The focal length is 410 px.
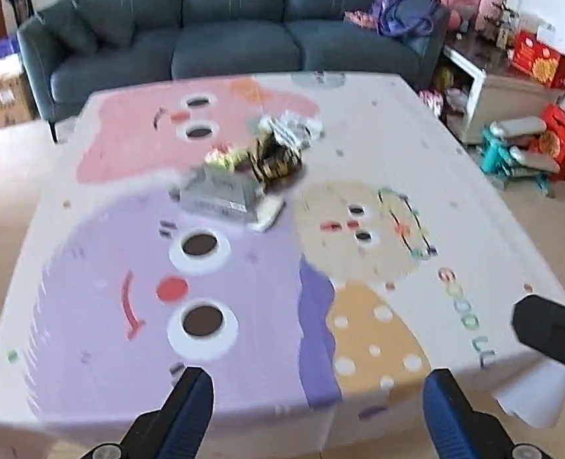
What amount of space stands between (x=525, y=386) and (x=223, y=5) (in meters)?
2.422

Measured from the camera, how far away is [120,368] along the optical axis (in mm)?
342

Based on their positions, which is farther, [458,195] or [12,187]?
[12,187]

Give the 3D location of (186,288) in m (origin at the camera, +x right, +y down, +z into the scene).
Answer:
(-0.101, 0.059, 0.412)

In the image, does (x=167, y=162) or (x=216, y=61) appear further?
(x=216, y=61)

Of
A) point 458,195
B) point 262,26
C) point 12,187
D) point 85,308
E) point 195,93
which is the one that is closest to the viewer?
point 85,308

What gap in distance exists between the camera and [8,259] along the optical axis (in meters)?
1.313

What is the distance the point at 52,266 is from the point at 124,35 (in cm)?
180.1

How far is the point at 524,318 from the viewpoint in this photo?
12.5 cm

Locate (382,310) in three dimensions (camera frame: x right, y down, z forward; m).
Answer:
(0.100, 0.081, 0.397)

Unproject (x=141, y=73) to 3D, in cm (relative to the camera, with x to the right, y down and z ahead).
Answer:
(-66.9, -73.8, 174.5)

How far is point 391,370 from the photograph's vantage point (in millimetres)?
347

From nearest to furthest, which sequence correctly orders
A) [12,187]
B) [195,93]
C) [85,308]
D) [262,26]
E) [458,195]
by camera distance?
[85,308]
[458,195]
[195,93]
[12,187]
[262,26]

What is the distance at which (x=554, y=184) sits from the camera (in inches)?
72.85

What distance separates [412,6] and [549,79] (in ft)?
2.679

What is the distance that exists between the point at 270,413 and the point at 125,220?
0.985ft

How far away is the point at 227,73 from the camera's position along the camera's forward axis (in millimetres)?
1809

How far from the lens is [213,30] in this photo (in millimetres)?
2093

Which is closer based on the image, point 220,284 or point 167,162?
point 220,284

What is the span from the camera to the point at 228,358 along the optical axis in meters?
0.355

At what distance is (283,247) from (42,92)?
1.855m

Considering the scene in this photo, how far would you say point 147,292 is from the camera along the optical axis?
1.339 feet

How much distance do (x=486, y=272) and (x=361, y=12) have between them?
2270 millimetres
